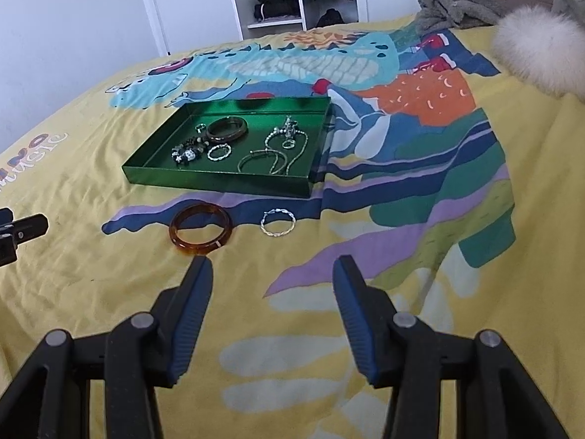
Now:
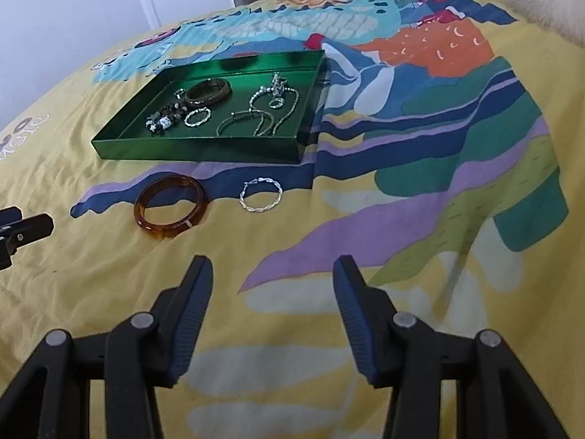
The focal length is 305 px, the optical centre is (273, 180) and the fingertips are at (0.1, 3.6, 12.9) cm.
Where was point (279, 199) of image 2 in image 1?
[293, 226]
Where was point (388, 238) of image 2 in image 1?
[378, 258]
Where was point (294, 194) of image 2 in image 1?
[305, 223]
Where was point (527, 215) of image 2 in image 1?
[485, 240]
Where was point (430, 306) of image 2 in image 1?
[408, 308]
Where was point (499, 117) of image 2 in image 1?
[472, 163]
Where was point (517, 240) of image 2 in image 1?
[476, 259]
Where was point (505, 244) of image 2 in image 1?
[467, 262]
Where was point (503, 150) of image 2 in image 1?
[472, 190]
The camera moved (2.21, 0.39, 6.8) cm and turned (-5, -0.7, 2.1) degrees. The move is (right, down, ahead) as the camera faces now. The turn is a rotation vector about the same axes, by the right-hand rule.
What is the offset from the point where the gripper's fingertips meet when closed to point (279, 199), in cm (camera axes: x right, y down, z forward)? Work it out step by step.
In image 1: (293, 226)
Lens distortion: small
Corrected for the turn = (293, 226) rotated by (5, 0.7, -2.1) degrees = (298, 198)
Shift in x = 298 - 279 = 19 px
Pixels from centre = 298 - 273 = 25 px
Depth = (focal length * move right - pixels from centre * move ahead) / shift = (305 * 2.21 - 25 * 6.8) / 19 = (674.05 - 170) / 19 = 504.05 / 19 = 26.5 cm
Right of the camera = (x - centre x) * depth / focal length = (279 - 273) * 26.5 / 305 = 0.5 cm
Down from the camera = (y - centre y) * depth / focal length = (199 - 180) * 26.5 / 305 = 1.7 cm
Offset = (right, down, depth) - fingertips = (0.5, 1.7, 26.5) - (0.1, 3.6, 12.9) = (0.4, -1.9, 13.6) cm
Between the fingers? no
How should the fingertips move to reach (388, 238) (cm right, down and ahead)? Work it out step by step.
In image 1: (378, 258)
Lens distortion: too large to triangulate
Depth by eye ≈ 21.1 cm
Right of the camera ≈ 8.5 cm
Down from the camera ≈ 4.3 cm
Offset = (right, down, depth) - fingertips = (8.5, 4.3, 21.1) - (0.1, 3.6, 12.9) = (8.4, 0.7, 8.2) cm
Between the fingers? no
